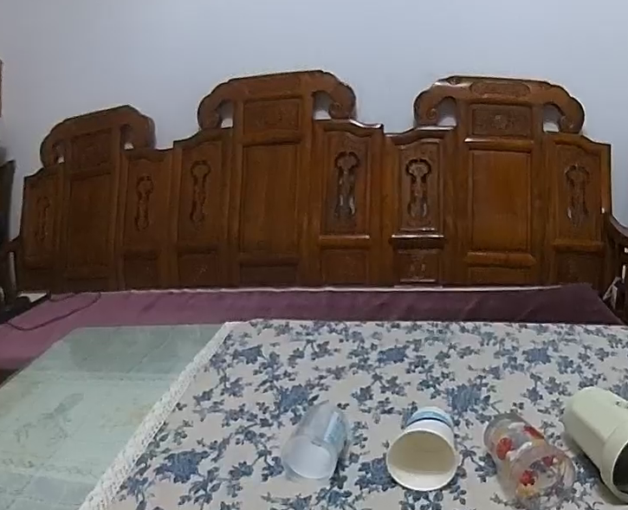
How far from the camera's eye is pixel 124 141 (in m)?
1.836

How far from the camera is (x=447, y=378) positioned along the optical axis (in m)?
0.732

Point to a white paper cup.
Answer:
(421,450)

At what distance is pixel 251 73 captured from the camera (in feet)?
5.644

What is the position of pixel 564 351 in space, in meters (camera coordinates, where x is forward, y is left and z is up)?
(0.792, -0.408, -0.152)

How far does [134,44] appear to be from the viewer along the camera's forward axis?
1793mm

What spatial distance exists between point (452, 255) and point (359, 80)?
640mm

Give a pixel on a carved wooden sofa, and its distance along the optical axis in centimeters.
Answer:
[308, 216], 167.0 centimeters

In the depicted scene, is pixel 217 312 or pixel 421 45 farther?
pixel 421 45

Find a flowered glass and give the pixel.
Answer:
(528, 460)

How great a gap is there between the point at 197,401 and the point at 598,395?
1.734ft

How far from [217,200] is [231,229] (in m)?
0.112

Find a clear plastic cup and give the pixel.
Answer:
(315, 443)

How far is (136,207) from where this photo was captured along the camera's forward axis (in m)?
1.810

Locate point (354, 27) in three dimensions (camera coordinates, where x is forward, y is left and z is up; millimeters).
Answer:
(1620, -92, 742)

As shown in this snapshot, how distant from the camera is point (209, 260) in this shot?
5.704 feet

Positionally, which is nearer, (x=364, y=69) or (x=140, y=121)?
(x=364, y=69)

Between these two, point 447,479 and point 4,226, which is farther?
point 4,226

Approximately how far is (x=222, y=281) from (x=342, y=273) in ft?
1.312

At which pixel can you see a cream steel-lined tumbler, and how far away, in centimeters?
[623,443], 40.8 centimeters

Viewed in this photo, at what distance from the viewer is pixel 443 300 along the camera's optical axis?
4.648ft

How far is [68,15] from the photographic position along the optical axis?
72.09 inches
